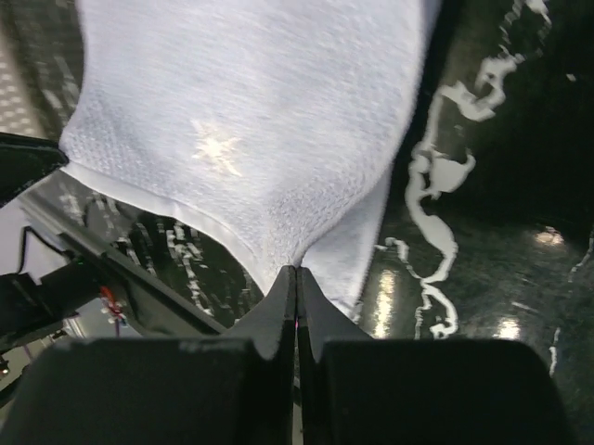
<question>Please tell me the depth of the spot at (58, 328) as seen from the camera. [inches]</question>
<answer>Depth: 18.9 inches.</answer>
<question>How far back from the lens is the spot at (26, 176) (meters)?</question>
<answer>Its depth is about 0.240 meters.</answer>
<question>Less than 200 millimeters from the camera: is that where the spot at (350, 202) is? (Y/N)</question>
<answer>Y</answer>
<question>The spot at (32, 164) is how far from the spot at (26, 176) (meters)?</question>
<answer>About 0.009 meters, straight-line.</answer>
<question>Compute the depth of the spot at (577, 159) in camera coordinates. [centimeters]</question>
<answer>I'd say 11.4 centimeters.</answer>
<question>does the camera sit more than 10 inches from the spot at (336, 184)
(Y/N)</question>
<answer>N</answer>
